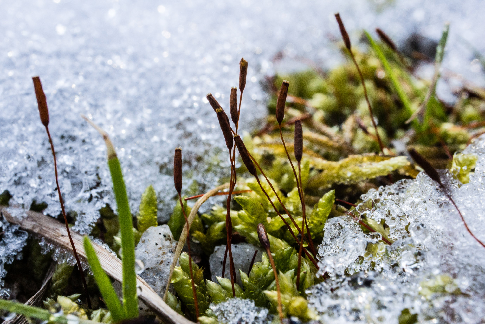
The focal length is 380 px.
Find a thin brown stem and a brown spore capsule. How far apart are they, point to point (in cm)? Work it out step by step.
Thin brown stem: at (66, 220), depth ≈ 2.9 cm
Brown spore capsule: at (222, 121), depth ≈ 2.7 cm
Gap in the image plane ≈ 1.4 cm
Depth gap = 2.9 - 2.7 = 0.2 cm
Straight-line distance = √(gap in the image plane² + depth gap²) = √(1.4² + 0.2²) = 1.4 cm
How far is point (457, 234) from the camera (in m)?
0.03
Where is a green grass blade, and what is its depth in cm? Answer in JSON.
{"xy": [125, 238], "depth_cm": 2.4}
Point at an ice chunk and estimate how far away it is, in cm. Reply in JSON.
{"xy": [156, 256], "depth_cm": 3.2}
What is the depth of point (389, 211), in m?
0.03
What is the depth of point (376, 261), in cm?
2.8
